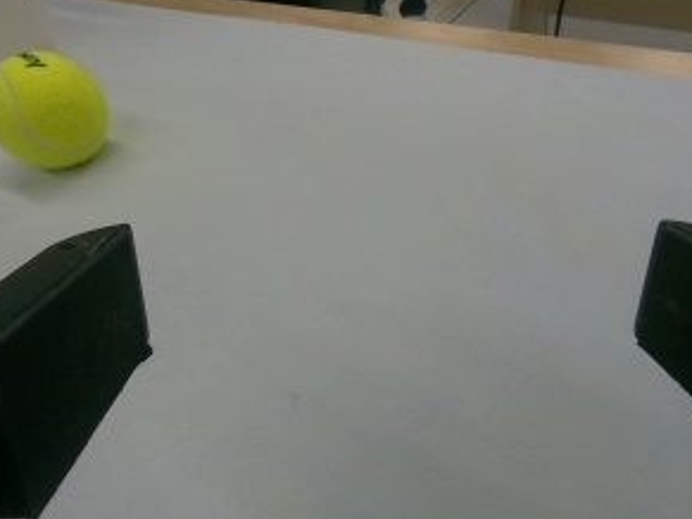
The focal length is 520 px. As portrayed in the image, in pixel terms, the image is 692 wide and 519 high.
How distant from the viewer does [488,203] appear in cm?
27.1

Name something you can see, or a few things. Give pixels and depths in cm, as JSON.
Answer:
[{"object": "ball", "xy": [43, 110], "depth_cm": 28.2}]

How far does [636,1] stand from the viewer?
1.344 meters

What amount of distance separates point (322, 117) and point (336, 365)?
200 mm

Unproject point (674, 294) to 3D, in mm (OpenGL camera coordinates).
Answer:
(54, -6, -83)

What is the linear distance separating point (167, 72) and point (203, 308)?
273 mm

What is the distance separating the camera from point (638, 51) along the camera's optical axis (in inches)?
17.67

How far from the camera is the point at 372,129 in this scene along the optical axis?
334 millimetres

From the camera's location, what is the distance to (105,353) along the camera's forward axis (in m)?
0.080

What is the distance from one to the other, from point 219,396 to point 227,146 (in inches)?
7.26

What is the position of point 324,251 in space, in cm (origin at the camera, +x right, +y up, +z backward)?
(-1.0, 0.4, -25.2)

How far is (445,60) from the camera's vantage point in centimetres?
40.5

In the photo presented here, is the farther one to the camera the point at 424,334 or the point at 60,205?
the point at 60,205

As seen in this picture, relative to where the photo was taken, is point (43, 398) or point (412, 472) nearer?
point (43, 398)

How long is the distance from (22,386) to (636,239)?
0.836ft

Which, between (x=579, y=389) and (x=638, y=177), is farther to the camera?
(x=638, y=177)

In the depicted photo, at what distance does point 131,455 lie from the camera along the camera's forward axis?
0.182m

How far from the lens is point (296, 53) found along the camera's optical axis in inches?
17.05
